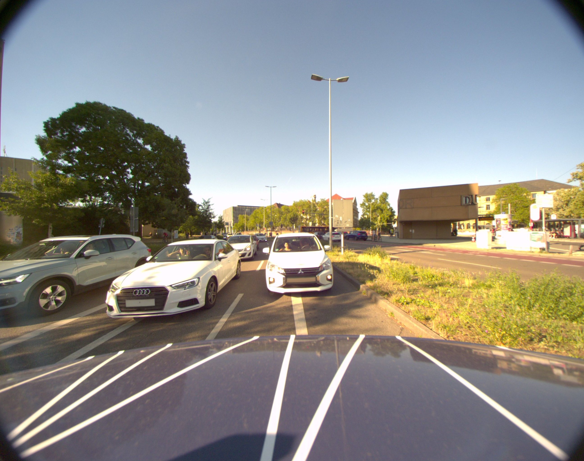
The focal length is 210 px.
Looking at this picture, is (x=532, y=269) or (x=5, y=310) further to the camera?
(x=532, y=269)

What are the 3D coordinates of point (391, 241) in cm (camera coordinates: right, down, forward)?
(1394, 123, 2922)

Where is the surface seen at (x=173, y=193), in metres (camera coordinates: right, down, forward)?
(-17.92, -5.85, 30.78)

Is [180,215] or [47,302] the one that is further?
[180,215]

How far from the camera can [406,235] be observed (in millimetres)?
33636

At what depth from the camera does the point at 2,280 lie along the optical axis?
12.3 feet

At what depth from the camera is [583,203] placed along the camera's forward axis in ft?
181

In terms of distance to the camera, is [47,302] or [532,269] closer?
[47,302]

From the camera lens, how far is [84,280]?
194 inches

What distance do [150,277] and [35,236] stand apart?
108 feet

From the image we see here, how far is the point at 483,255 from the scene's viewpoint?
12.4 metres

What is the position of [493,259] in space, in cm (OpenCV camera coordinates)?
(1056, 141, 1079)

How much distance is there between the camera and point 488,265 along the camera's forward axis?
914 cm

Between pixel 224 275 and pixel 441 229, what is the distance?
36.4 meters

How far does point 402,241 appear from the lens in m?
28.5

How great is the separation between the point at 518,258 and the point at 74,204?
2399cm

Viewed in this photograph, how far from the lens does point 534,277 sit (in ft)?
23.1

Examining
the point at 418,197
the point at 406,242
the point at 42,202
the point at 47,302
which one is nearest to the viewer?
the point at 47,302

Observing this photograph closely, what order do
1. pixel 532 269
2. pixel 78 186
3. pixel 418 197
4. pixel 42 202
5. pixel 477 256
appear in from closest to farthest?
pixel 532 269 < pixel 42 202 < pixel 78 186 < pixel 477 256 < pixel 418 197

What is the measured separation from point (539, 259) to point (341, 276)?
11.6m

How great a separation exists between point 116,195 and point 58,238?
10808 mm

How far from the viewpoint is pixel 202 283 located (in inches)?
157

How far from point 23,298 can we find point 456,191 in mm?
36728
